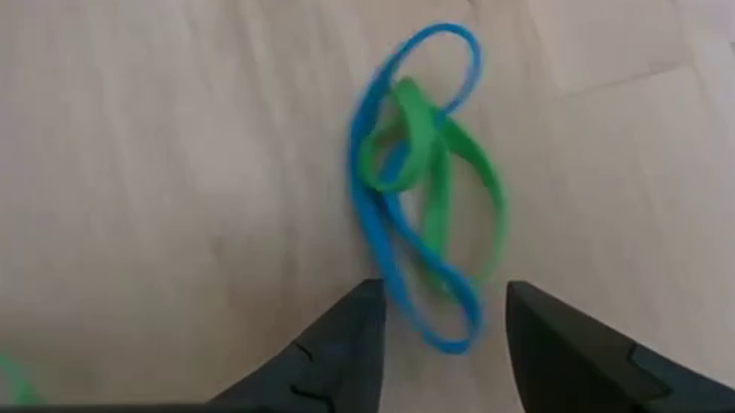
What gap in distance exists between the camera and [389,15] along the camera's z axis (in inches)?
4.60

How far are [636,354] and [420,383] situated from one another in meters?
0.051

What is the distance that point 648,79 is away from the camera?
5.12 inches

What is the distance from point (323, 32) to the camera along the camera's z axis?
0.113 meters

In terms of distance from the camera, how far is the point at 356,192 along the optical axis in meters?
0.108

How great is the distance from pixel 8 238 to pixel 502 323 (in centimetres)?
10.4

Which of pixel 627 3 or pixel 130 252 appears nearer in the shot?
pixel 130 252

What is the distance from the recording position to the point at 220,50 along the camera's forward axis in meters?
0.108

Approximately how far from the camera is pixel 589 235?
0.397 ft

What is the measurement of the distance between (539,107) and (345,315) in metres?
0.075

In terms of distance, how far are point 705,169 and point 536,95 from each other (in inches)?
2.19

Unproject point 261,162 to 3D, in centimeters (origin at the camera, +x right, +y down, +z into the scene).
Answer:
(-2.3, -0.9, 10.7)

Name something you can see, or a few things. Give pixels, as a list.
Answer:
- green band (442, 172)
- blue band (396, 216)

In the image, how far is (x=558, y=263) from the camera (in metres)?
0.118

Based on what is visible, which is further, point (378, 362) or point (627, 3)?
point (627, 3)

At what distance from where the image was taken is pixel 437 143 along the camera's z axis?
11.0 cm

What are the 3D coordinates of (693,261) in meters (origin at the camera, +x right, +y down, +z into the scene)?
(0.089, 0.015, 0.127)
